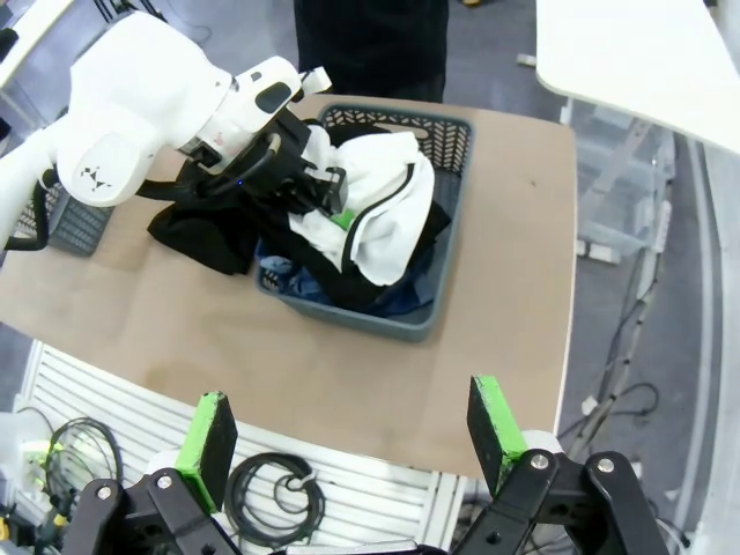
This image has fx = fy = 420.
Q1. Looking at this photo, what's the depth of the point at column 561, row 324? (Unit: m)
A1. About 0.559 meters.

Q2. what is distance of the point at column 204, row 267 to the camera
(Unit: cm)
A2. The depth is 65.9 centimeters.

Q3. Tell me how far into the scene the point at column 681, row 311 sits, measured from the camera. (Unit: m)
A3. The camera is 1.366 meters from the point at column 681, row 311.

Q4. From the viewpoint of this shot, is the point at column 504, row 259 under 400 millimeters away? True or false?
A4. False

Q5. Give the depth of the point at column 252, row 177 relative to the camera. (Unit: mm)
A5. 378 millimeters from the camera.

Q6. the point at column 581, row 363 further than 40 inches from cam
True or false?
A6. True

